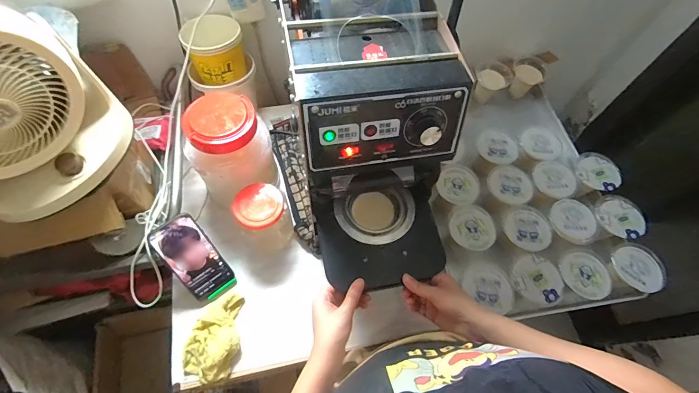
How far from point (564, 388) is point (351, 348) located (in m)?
0.410

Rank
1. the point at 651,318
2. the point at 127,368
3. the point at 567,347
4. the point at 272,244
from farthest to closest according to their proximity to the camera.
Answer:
the point at 651,318
the point at 127,368
the point at 272,244
the point at 567,347

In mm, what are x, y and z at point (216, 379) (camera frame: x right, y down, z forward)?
(-221, 305, 574)

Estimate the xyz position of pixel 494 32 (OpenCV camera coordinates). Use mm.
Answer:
(643, -725, 1531)

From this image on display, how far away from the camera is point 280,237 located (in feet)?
2.308

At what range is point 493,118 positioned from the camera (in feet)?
2.754

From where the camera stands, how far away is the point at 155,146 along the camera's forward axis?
752 millimetres

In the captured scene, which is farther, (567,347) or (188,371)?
(188,371)

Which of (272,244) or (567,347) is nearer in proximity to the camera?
(567,347)

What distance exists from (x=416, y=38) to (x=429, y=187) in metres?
0.229

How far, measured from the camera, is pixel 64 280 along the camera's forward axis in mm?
842

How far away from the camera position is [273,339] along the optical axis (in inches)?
25.45

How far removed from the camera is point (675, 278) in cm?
111.1

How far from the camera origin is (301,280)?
0.698 m

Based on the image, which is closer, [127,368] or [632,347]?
[127,368]

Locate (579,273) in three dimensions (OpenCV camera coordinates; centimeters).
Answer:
(42.2, 14.1, 63.3)

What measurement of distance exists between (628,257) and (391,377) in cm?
57.7

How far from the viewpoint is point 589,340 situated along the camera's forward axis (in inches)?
54.31

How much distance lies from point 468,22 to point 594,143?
0.775 m

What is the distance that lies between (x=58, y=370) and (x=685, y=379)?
1771 millimetres

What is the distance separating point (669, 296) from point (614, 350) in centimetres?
30.0

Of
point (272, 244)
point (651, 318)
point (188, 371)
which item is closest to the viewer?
point (188, 371)

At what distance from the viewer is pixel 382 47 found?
1.437ft
